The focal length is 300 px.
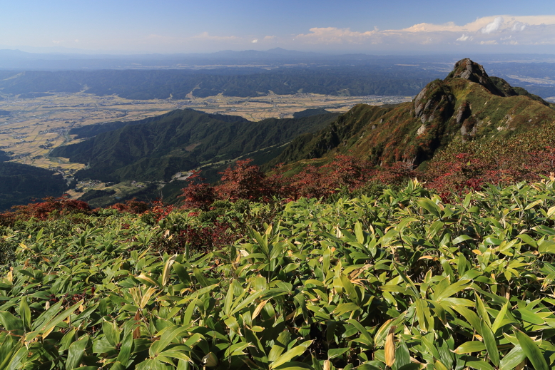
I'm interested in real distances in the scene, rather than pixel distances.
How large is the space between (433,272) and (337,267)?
88cm

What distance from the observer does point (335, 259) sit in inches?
84.5

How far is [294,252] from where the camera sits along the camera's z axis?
228 centimetres

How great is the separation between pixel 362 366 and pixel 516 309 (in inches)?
37.8

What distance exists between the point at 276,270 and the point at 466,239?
4.92 ft

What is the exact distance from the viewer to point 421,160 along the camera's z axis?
1996 inches

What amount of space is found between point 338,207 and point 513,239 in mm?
1935

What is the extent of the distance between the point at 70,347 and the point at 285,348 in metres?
0.94

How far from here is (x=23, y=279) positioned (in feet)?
8.42

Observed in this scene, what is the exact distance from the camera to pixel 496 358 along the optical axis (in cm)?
112

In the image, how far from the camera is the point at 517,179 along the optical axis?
37.5 ft

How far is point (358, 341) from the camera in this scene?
1.38m

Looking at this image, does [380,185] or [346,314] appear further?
[380,185]

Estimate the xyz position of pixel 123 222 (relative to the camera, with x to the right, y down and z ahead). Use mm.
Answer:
(-3773, 946, 7643)

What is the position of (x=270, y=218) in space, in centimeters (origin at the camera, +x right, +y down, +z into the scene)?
(-11, 63, 541)

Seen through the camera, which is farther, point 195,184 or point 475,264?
point 195,184

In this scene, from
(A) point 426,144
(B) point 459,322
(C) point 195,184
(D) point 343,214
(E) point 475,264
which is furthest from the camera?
(A) point 426,144

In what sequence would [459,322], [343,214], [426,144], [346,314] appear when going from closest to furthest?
[459,322]
[346,314]
[343,214]
[426,144]

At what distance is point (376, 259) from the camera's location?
2039 mm

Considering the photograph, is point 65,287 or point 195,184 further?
point 195,184

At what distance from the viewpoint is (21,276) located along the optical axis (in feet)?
8.60

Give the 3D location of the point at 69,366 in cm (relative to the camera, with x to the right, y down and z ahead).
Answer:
(-86, 77, 128)

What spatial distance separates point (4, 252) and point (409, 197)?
21.7ft
